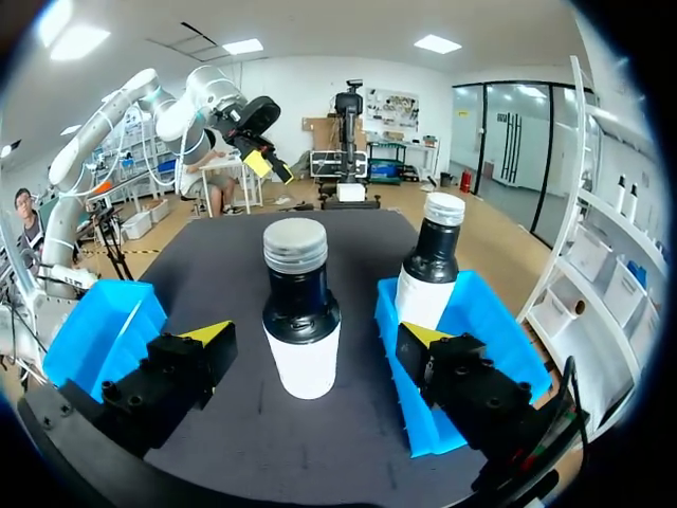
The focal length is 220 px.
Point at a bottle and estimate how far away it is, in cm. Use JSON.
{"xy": [302, 314], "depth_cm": 14.7}
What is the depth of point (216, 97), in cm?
32.9
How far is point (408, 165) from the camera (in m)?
3.930
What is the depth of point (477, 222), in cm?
240.9
